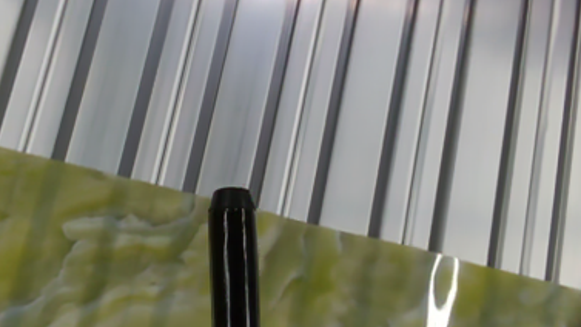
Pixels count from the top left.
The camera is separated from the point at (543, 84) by 49 centimetres.
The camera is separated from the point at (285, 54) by 46 centimetres.
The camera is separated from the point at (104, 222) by 40 centimetres.
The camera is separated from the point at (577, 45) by 51 centimetres.
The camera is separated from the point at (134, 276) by 40 centimetres.
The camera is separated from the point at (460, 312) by 44 centimetres.
